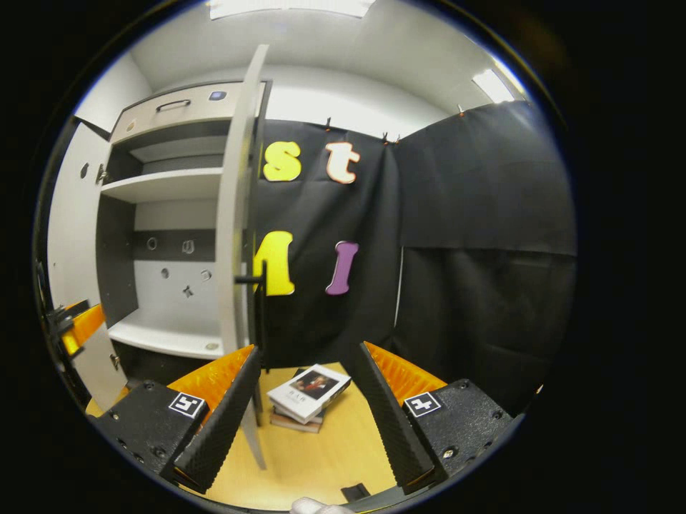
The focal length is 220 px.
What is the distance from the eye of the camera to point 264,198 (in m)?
0.890

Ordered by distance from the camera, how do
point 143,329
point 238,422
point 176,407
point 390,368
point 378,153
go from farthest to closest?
1. point 378,153
2. point 143,329
3. point 390,368
4. point 238,422
5. point 176,407

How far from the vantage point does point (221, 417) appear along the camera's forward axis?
0.053 m

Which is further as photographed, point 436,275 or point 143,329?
point 436,275

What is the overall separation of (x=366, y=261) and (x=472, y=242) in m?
0.565

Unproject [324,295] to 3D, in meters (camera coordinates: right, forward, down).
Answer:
(-0.090, 1.046, 0.211)

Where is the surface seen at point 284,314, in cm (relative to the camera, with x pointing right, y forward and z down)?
(-27.0, 96.7, 30.8)

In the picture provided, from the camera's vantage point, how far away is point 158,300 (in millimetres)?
513

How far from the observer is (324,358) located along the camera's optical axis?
1.074m

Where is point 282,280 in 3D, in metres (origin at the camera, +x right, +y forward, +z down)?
(-0.271, 0.951, 0.118)

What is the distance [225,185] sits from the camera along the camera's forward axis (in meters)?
0.179

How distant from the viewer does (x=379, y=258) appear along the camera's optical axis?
114.3 cm

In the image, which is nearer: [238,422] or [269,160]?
[238,422]

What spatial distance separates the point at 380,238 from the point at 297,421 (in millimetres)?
1009

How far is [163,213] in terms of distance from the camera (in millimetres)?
499

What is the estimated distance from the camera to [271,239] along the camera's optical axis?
918mm

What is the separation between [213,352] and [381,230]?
0.996 metres

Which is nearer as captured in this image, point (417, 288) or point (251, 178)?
point (251, 178)

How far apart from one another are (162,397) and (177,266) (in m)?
0.668

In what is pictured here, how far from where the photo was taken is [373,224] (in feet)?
3.716

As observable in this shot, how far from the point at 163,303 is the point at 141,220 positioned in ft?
1.129

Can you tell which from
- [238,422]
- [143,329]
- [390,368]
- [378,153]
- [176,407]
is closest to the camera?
[176,407]

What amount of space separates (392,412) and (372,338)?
118.1cm
